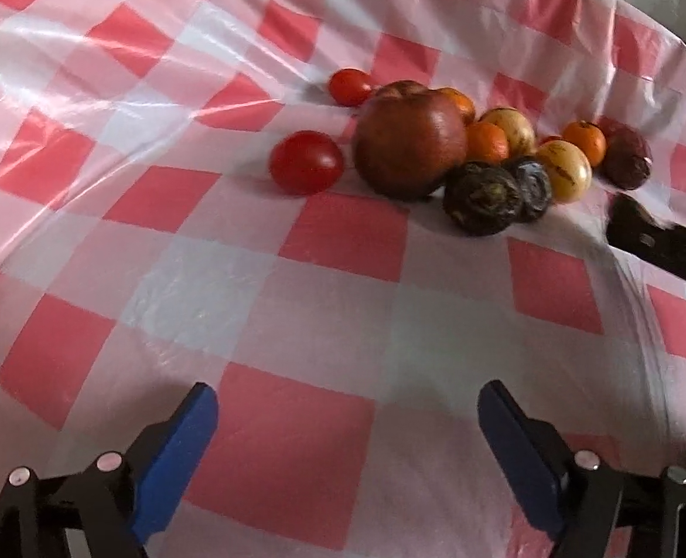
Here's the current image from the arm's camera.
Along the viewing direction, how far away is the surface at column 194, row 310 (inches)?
Roughly 5.6 inches.
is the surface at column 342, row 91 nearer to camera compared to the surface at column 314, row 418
no
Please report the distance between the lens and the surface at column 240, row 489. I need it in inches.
It's roughly 3.9 inches from the lens.
